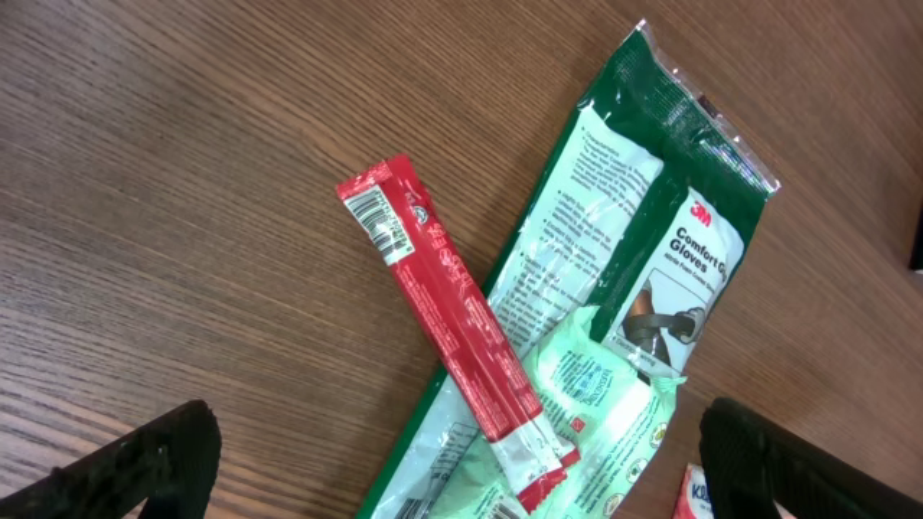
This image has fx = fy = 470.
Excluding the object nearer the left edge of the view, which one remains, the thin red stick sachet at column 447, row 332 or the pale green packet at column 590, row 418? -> the pale green packet
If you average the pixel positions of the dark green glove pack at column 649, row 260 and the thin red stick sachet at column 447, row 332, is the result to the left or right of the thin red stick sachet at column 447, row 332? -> right
